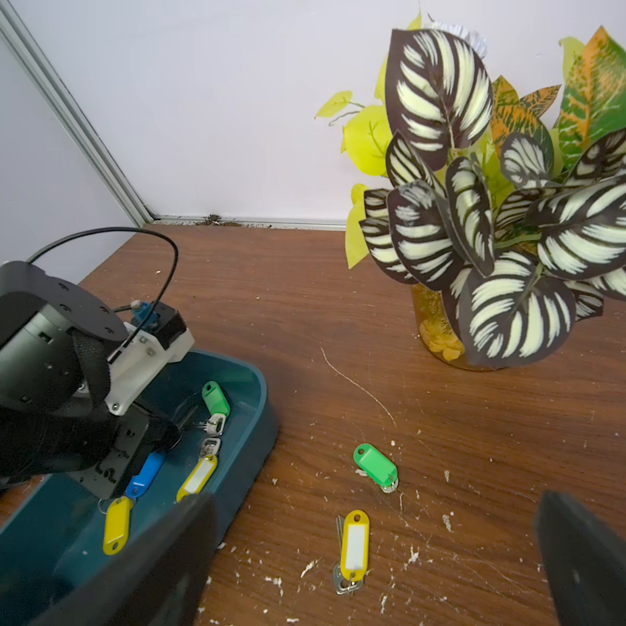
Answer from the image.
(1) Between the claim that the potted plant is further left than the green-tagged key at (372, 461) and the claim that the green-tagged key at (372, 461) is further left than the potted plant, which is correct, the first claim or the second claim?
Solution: The second claim
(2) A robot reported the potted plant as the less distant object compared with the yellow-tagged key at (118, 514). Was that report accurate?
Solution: Yes
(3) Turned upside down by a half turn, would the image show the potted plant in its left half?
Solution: Yes
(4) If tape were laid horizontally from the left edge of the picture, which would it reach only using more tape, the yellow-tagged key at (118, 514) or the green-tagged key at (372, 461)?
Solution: The green-tagged key
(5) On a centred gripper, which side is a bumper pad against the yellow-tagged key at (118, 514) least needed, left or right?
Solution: Right
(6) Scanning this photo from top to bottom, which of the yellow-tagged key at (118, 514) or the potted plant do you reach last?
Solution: The yellow-tagged key
